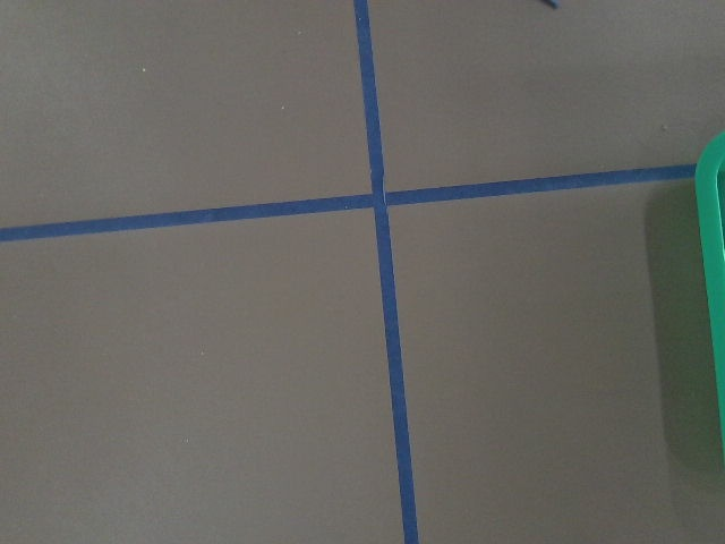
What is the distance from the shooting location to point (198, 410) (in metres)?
0.379

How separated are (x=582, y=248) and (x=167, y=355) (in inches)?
12.09

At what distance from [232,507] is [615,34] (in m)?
0.434

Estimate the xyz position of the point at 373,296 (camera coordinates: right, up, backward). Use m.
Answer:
(0.008, -0.016, -0.376)

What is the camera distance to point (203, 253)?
1.246 feet

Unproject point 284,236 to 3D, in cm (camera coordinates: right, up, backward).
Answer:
(-5.6, 2.7, -37.8)

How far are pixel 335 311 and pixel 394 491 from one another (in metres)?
0.135

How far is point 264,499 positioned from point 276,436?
4.6cm

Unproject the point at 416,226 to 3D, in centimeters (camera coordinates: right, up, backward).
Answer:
(3.8, 3.4, -37.6)

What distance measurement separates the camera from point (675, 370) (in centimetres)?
37.0

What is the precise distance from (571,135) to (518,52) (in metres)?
0.070

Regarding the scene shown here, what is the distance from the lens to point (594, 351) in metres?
0.372

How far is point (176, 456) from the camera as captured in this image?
37.9cm

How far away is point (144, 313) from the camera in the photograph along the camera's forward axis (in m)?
0.381

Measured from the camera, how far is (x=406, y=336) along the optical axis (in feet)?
1.232

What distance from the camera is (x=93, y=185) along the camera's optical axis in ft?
1.255

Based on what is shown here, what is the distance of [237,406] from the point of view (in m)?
0.379

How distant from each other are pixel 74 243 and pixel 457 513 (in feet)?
1.109
